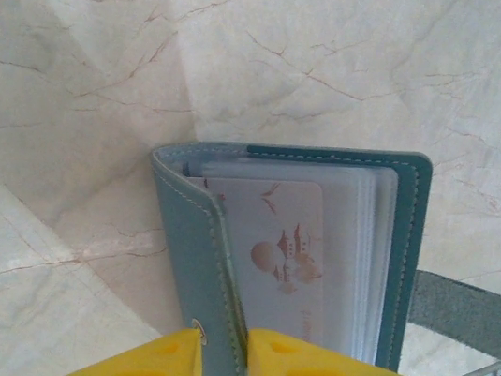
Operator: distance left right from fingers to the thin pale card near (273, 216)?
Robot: Right 1.6 centimeters.
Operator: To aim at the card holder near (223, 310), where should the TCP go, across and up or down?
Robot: Left 0.0 centimeters, up 0.9 centimeters.
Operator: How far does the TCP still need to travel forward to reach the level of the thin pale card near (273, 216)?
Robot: 3.4 centimeters.
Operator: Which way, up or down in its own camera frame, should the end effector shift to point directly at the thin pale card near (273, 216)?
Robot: Up.
